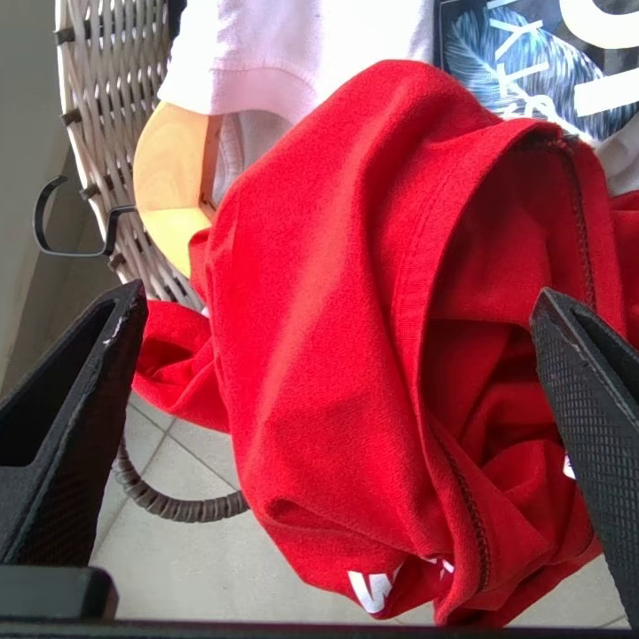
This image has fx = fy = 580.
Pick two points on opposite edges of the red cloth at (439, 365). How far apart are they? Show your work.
Physical size ≈ 17.9 cm
Edge pixels: (261, 522), (636, 192)
Size in the image = √((636 − 261)² + (522 − 192)²) = 500 px
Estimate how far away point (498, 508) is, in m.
0.189
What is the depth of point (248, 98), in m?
0.255
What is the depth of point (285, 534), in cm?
21.8
